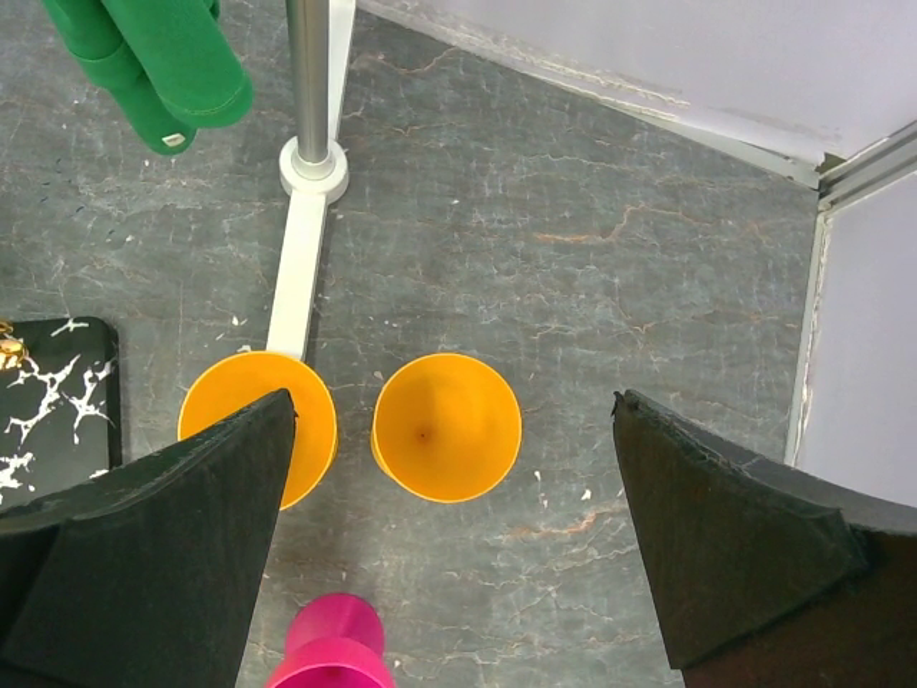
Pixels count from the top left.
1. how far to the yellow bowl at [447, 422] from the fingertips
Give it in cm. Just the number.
25.7
